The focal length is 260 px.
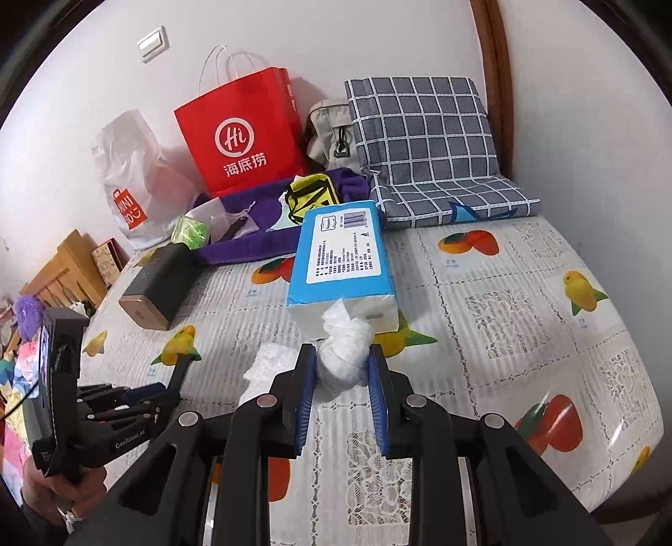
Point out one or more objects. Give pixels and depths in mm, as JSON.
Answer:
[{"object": "blue tissue pack", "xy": [342, 252], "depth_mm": 240}, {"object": "checked cushion", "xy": [424, 139], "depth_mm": 387}, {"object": "red paper bag", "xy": [240, 130], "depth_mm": 412}, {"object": "crumpled white tissue wad", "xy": [342, 357], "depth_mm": 109}, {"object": "Miniso bag", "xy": [135, 185], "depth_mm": 377}]

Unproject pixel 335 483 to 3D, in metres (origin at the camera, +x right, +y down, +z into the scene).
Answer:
(-0.004, 0.143, 0.147)

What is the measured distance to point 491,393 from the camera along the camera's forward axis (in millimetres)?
169

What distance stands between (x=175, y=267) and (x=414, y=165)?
1.374 ft

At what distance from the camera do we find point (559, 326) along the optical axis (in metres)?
0.189

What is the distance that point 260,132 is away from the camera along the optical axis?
419 millimetres

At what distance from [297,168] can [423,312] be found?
1.290 ft

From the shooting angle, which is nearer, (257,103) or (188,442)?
(188,442)

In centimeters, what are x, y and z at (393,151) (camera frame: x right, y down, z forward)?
(8.9, -22.7, 39.2)

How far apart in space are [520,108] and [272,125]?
0.561 meters

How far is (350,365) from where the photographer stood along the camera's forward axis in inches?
4.23

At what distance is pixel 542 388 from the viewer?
0.156 meters

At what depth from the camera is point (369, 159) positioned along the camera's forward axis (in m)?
0.397

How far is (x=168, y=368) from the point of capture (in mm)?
248

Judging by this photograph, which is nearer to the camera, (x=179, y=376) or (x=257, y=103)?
(x=179, y=376)

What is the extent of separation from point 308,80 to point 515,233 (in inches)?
20.58

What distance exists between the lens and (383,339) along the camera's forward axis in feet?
0.759

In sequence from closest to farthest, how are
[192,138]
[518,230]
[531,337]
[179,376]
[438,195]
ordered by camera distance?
[531,337], [179,376], [518,230], [438,195], [192,138]
